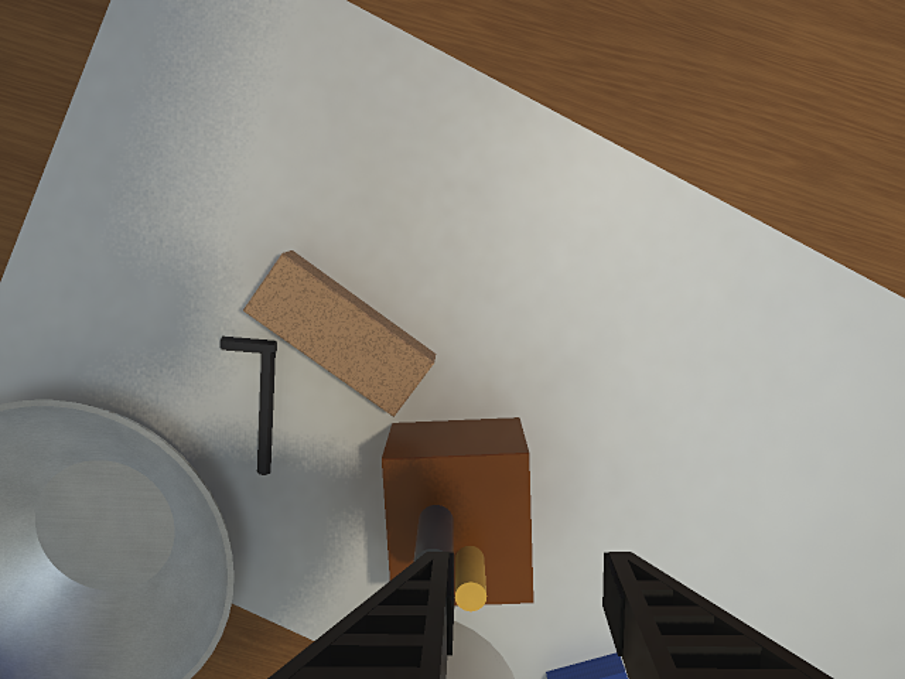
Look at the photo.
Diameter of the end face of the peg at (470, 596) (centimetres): 1.2
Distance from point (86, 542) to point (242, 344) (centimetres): 12.5
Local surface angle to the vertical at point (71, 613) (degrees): 52
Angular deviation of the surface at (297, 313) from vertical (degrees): 90
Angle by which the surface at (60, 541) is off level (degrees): 0
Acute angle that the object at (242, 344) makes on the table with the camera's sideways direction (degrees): 85
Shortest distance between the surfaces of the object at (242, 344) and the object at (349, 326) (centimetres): 0.7
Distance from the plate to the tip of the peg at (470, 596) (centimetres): 2.9
